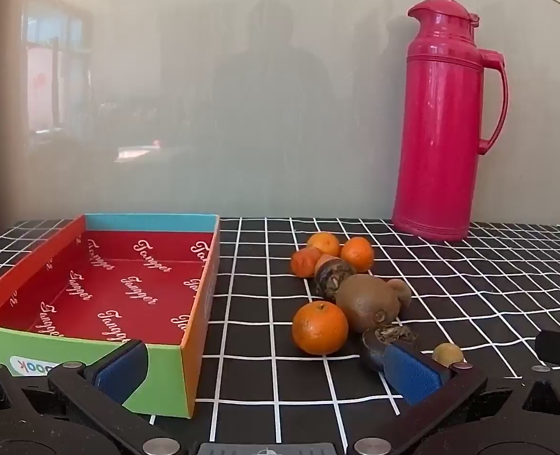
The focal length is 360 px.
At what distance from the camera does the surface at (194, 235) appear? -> 39.1 centimeters.
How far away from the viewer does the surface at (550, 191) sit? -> 63.1 centimeters.
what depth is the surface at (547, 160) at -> 61.0 centimeters.
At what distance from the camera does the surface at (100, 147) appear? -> 55.8 centimeters.
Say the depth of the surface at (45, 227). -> 50.4 centimeters.
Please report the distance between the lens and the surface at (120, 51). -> 51.3 centimeters.
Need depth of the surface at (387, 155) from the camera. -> 59.6 centimeters.
